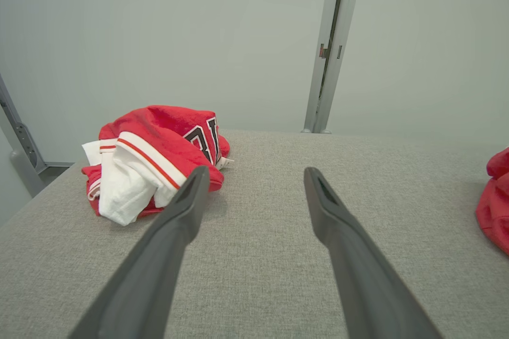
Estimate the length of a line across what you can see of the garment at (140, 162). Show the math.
Real span ≈ 15.7 cm
Endpoints: (86, 184), (218, 133)
Span in the image = √((218 − 86)² + (184 − 133)²) = 142 px
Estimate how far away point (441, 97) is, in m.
0.69
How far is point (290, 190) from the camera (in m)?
0.29
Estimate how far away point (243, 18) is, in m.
0.60
